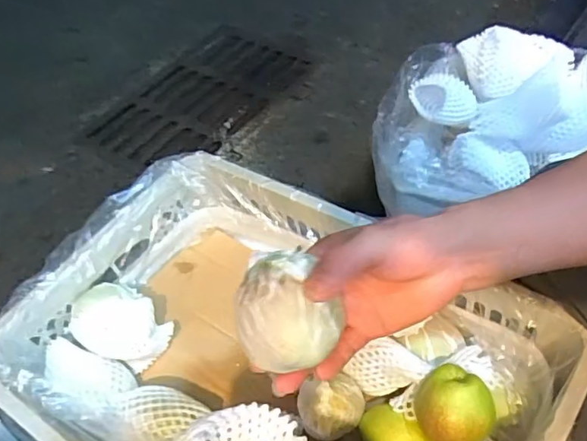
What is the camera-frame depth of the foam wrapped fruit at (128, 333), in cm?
62.0
